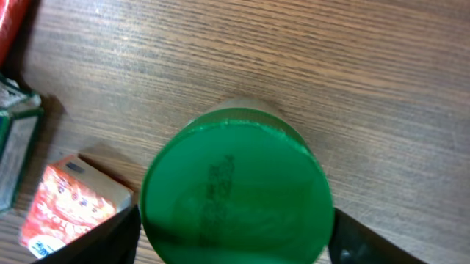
Q: If a printer prints this photo starting from its bottom edge, which of the green packet @ (20,102) or the green-lidded jar gets printed first?
A: the green-lidded jar
Q: Which way could the green packet @ (20,102) slide in the image and risk hitting the green-lidded jar, right or left?
A: right
Q: Seen by the camera, which item is not farther left, the green-lidded jar or the green packet @ (20,102)?
A: the green-lidded jar
Q: Suppose the green-lidded jar and the green packet @ (20,102) traded spots. Would the green-lidded jar then be nearer the camera than the green packet @ (20,102)?
A: no
Q: In a camera coordinate system whose z axis points into the scene, would the green packet @ (20,102) sit at a lower z than the green-lidded jar?
A: no
